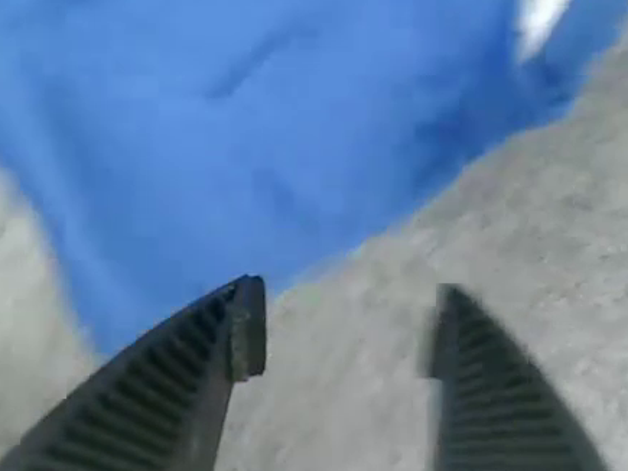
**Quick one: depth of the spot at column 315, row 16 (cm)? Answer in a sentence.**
That's 20.2 centimetres.

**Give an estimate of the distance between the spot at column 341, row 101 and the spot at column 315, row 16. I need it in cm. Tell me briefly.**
Close to 2.9 centimetres.

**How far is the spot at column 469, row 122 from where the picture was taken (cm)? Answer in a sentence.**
That's 21.9 centimetres.

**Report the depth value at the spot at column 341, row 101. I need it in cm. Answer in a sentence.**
The camera is 21.3 centimetres from the spot at column 341, row 101.

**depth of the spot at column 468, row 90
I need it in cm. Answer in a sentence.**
I'd estimate 21.5 centimetres.

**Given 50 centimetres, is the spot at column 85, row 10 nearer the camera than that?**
Yes.

